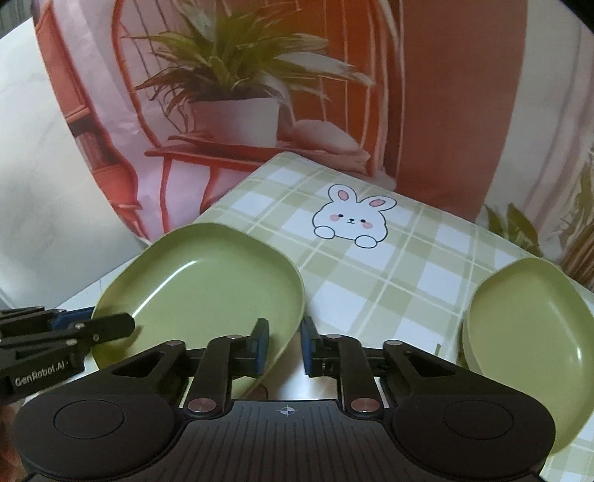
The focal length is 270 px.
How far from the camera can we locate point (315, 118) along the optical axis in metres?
0.301

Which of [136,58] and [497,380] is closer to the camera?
[497,380]

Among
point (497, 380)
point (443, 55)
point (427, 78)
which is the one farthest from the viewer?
point (427, 78)

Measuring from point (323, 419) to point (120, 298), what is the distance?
19.0 centimetres

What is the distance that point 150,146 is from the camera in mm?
467

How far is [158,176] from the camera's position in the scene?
0.529 m

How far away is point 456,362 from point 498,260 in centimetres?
12.4

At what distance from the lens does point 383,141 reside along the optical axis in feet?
0.930

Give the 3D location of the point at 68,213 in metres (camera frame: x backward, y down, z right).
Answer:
(-0.698, -0.147, -0.710)

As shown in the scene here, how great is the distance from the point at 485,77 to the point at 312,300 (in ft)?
0.825

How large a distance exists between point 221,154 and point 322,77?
232 mm

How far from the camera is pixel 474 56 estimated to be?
0.478 feet

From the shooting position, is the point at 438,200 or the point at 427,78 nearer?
the point at 427,78

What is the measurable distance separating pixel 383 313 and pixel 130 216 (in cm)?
69.3

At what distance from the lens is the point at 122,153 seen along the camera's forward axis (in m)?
0.501

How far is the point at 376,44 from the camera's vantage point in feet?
0.616

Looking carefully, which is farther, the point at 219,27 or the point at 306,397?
the point at 219,27

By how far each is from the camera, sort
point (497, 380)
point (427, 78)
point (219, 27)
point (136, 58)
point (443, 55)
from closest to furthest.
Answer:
point (497, 380) < point (443, 55) < point (427, 78) < point (219, 27) < point (136, 58)

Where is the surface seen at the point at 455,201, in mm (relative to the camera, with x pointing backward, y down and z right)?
(-284, -68, 207)

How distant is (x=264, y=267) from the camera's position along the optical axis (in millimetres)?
190

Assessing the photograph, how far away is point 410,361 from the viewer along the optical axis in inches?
3.04

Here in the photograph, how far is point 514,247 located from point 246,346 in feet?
0.974

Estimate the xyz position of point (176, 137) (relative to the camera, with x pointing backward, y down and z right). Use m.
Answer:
(-0.426, -0.210, -0.187)
